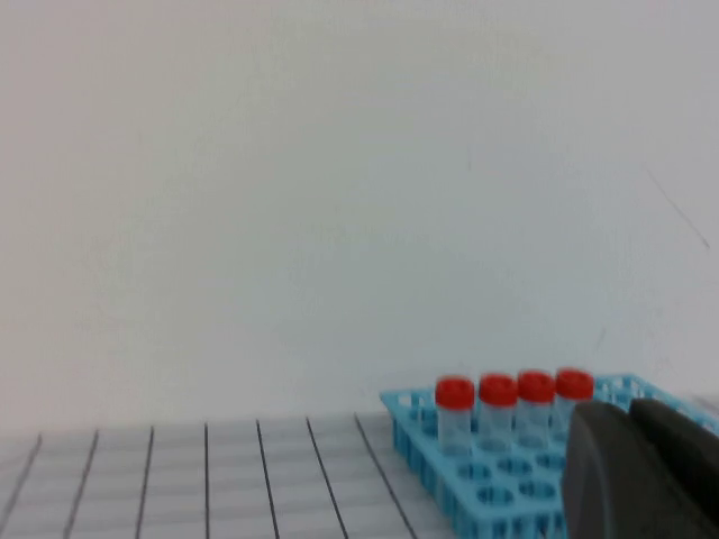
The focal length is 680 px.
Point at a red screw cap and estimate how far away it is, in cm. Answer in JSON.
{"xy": [453, 392], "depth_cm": 50.4}
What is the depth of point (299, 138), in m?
0.598
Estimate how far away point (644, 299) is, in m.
0.713
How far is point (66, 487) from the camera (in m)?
0.513
